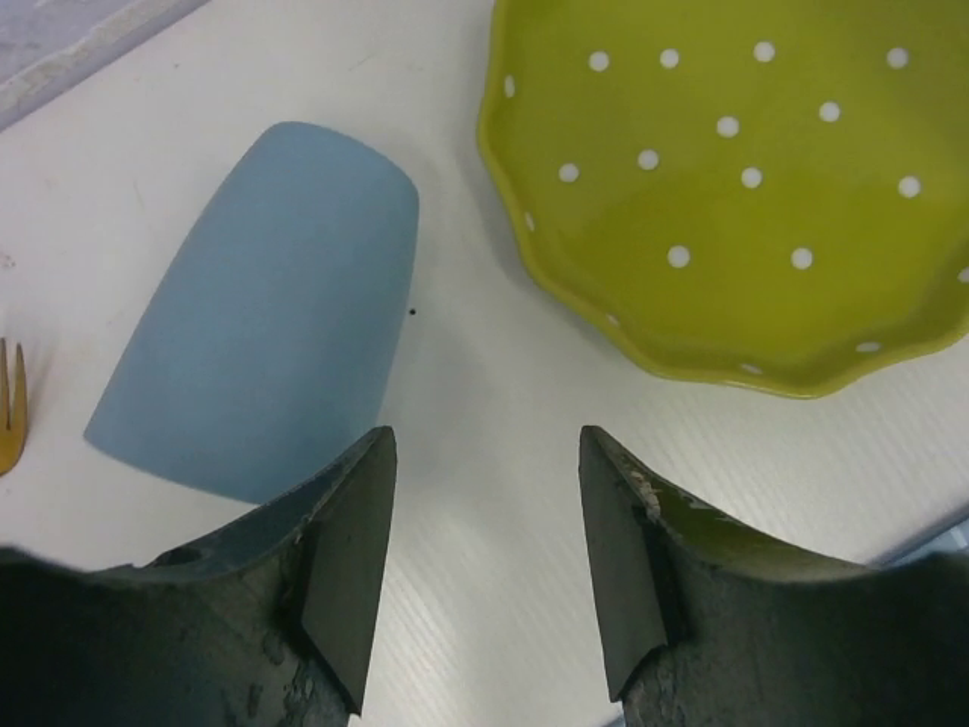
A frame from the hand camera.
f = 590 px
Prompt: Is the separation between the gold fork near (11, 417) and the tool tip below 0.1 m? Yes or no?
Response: no

